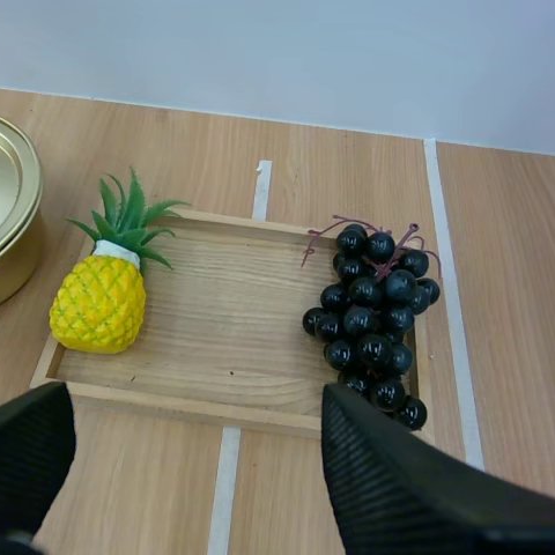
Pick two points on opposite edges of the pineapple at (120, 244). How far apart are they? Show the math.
True size ≈ 12.4 cm
Edges: (95, 352), (136, 177)
Size in pixels = √((136 − 95)² + (352 − 177)²) = 180 px
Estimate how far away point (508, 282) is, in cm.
37.5
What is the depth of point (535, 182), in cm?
43.8
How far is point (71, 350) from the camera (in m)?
0.315
